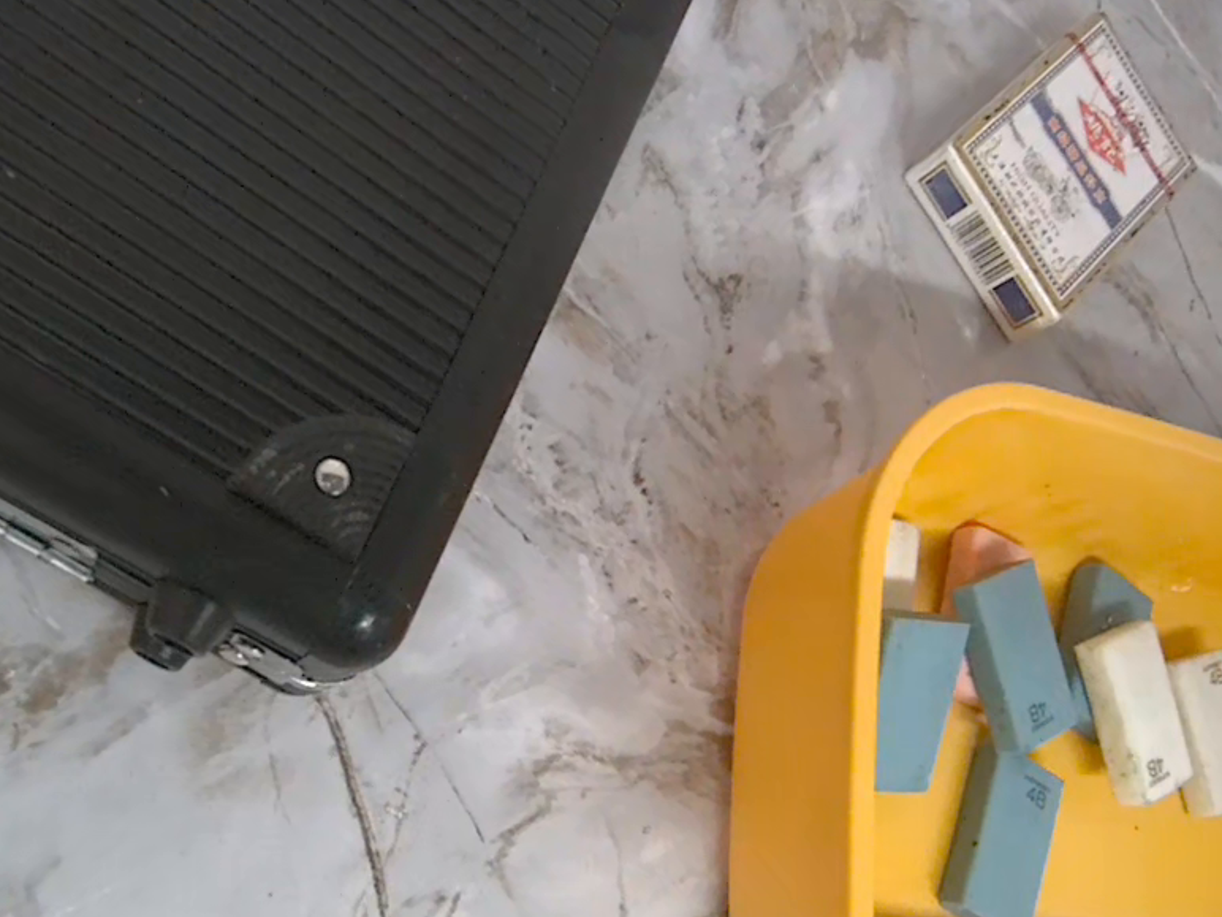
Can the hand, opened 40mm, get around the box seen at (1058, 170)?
nope
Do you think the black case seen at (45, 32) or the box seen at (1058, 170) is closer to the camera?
the black case
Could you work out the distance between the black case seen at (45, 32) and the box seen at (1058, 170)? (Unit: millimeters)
285mm
